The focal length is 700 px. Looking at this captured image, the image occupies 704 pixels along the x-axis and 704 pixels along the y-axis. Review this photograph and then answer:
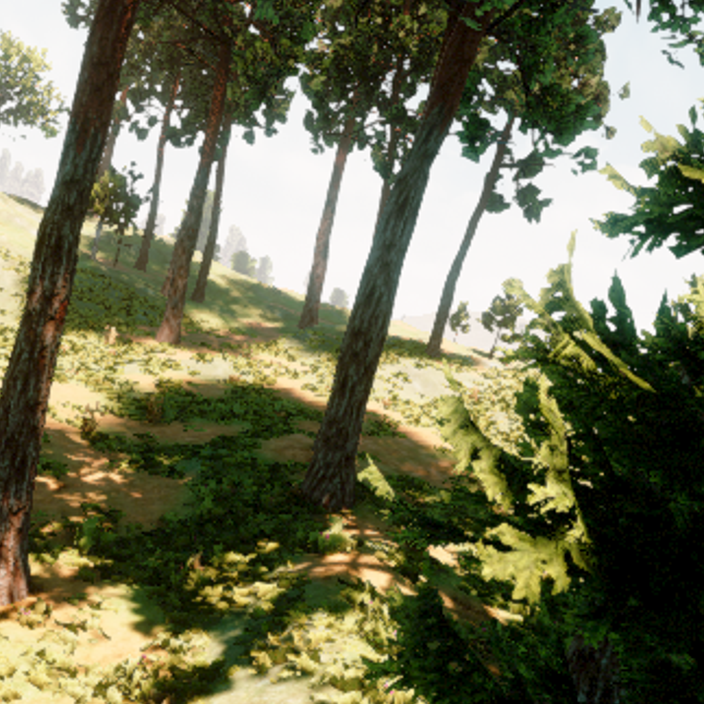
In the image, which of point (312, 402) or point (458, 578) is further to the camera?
point (312, 402)

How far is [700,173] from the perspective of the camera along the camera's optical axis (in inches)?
95.4

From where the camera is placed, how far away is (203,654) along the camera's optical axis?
7.94 metres

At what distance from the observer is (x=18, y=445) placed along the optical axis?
28.2ft

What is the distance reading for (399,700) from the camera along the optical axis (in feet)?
21.1

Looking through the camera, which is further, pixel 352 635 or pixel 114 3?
pixel 114 3

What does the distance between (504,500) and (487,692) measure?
75 cm

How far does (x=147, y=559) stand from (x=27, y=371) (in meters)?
4.03

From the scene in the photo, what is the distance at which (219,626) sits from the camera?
866 cm

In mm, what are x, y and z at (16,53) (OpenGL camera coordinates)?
(-26362, 23060, -54940)

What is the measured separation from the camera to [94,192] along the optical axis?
4030cm

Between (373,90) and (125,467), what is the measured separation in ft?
91.5

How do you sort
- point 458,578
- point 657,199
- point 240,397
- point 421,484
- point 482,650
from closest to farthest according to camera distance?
1. point 657,199
2. point 482,650
3. point 458,578
4. point 421,484
5. point 240,397

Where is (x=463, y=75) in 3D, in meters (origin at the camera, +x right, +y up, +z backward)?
(2.00, 5.03, -13.55)

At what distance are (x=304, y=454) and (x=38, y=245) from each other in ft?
32.6

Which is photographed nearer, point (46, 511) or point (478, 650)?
point (478, 650)

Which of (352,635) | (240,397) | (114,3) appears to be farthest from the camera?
(240,397)

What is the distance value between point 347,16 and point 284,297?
2731 cm

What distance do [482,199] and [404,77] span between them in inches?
282

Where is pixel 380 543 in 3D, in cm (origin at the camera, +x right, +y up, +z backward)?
(46, -332, -1175)

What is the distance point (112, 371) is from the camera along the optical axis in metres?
24.4

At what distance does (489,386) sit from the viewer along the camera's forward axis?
32640 millimetres

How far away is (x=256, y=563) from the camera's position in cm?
1026
